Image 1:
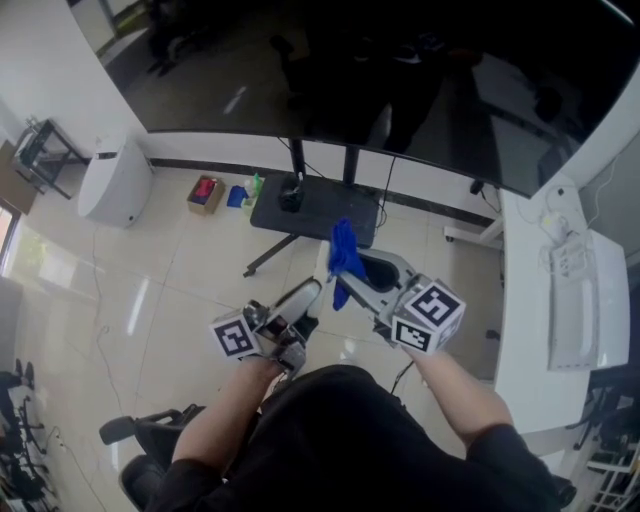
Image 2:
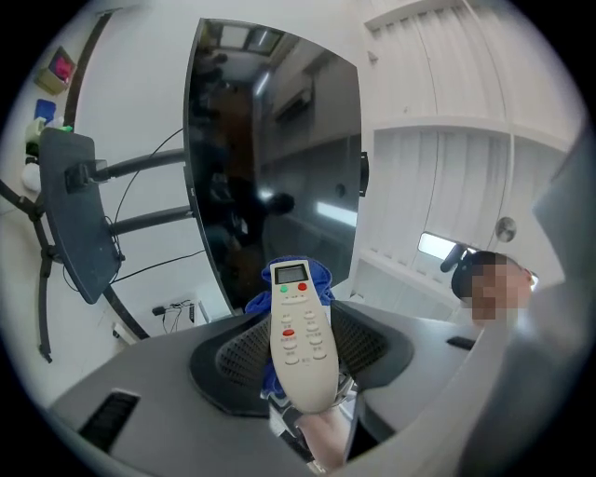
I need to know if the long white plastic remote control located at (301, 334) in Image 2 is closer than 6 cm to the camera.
no
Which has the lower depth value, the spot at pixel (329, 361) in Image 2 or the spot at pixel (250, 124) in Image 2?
spot at pixel (329, 361) in Image 2
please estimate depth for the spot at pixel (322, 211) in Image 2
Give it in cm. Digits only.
60.2
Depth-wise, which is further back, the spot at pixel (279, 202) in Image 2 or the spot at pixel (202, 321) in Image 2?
spot at pixel (202, 321) in Image 2
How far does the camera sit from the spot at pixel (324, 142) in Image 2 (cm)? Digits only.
48.6
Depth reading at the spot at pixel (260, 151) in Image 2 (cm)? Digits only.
38.9
